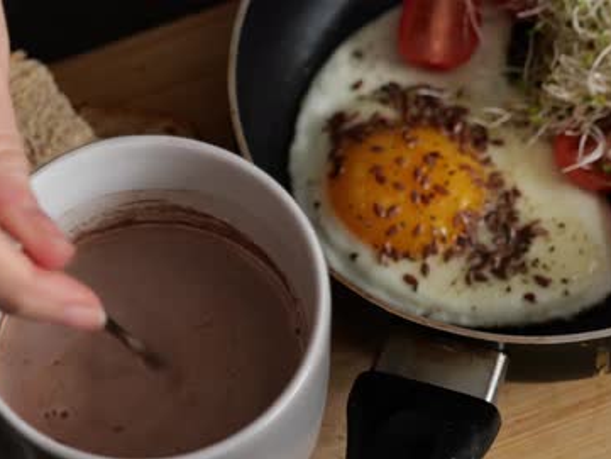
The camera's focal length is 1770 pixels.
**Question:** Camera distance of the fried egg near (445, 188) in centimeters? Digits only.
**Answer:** 46.5

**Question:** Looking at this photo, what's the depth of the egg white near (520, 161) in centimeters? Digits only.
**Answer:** 48.0

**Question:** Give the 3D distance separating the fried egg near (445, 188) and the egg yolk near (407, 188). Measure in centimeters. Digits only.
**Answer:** 1.0

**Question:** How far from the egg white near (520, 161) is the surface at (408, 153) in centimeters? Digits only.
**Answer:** 3.3

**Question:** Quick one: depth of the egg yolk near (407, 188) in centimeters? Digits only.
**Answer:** 46.6

